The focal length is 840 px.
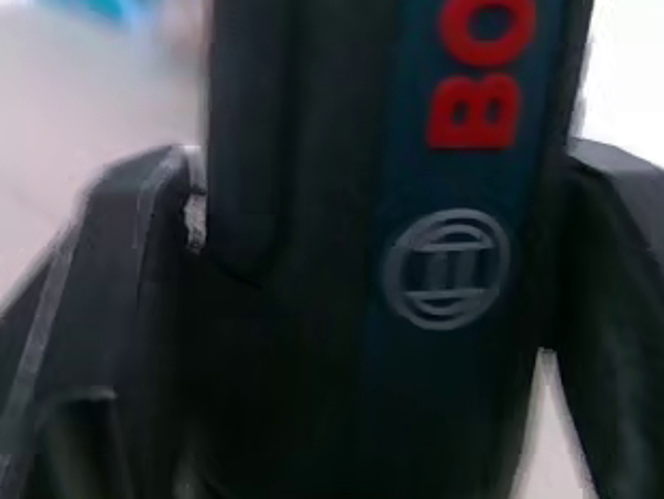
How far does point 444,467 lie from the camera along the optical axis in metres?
0.085

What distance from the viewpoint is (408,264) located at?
74 mm

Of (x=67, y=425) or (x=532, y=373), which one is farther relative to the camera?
(x=532, y=373)

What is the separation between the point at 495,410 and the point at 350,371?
0.052ft

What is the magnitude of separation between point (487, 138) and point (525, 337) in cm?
2.2

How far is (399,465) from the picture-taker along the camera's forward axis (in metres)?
0.083

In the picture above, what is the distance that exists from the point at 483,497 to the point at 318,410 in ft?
0.071

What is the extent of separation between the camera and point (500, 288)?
0.078 metres

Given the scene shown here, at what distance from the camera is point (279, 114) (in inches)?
2.71

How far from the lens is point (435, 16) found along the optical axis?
2.54 inches

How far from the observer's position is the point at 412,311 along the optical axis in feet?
0.250

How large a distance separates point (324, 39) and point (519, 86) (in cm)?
1.7

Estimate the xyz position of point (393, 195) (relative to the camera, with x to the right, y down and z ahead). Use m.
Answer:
(0.005, -0.005, 0.071)

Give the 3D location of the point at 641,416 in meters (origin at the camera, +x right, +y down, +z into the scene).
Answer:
(0.024, 0.013, 0.071)

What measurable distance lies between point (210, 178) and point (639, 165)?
0.040m

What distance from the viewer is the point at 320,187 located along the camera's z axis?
0.070 meters

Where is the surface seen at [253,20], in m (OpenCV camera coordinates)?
(-0.006, -0.019, 0.068)

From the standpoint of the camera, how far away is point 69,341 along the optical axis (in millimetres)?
64
